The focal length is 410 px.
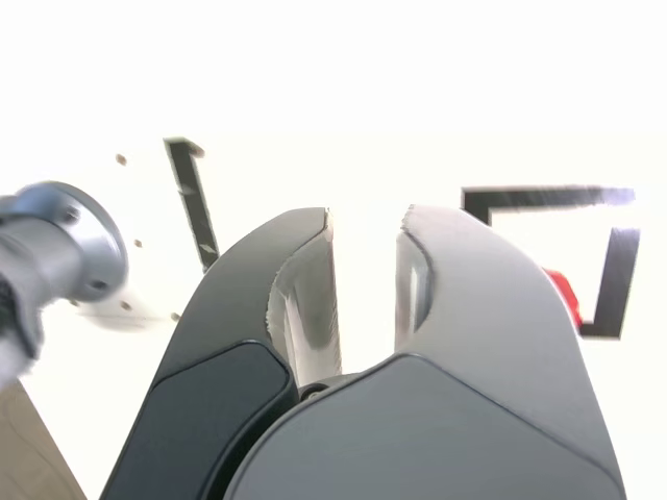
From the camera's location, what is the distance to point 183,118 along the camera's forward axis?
26.5cm

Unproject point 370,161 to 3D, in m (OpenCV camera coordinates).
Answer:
(0.024, -0.053, 0.245)

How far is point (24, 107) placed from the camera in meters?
0.293

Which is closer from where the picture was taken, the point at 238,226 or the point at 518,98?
the point at 518,98

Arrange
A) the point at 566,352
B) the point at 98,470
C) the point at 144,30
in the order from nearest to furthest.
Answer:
1. the point at 566,352
2. the point at 144,30
3. the point at 98,470

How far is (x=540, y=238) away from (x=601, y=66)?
93 millimetres

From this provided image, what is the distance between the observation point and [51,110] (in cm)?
28.8

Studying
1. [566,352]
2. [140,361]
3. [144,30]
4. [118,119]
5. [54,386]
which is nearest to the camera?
[566,352]

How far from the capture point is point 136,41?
0.250m

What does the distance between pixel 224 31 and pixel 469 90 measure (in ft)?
0.469

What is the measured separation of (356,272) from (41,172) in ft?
0.849

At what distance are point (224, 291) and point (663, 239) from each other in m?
0.246

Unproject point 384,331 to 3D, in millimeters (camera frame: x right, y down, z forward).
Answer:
(39, 59, 296)

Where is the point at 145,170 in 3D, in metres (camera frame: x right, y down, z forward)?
(-0.133, -0.058, 0.290)

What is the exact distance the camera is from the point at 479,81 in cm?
21.1

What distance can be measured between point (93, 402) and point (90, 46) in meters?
0.364

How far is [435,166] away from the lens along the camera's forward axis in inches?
9.30

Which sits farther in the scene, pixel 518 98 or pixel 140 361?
pixel 140 361

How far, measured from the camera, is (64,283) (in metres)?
0.304

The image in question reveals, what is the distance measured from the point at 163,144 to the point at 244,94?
2.85 inches

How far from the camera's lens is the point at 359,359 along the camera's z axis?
12.37 inches

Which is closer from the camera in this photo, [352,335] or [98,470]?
[352,335]

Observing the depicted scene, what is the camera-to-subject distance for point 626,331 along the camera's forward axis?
24.9cm
